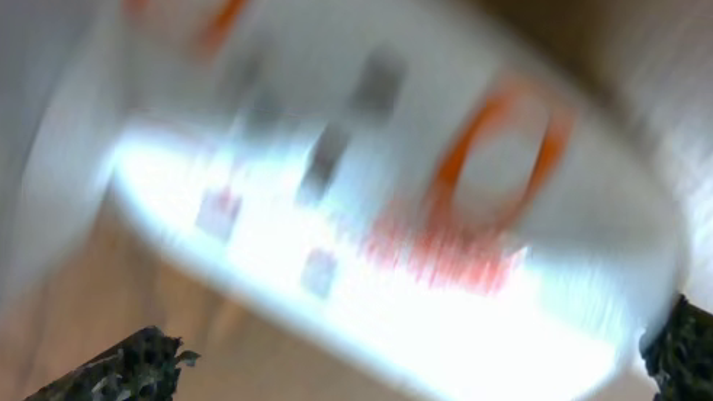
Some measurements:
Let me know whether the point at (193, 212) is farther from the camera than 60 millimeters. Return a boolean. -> true
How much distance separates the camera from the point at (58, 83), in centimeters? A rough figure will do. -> 11 centimeters
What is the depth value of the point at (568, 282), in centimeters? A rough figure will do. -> 8 centimeters
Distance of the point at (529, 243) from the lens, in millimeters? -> 80 millimeters
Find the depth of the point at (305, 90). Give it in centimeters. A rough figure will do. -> 7 centimeters
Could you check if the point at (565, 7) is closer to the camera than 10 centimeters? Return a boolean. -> true
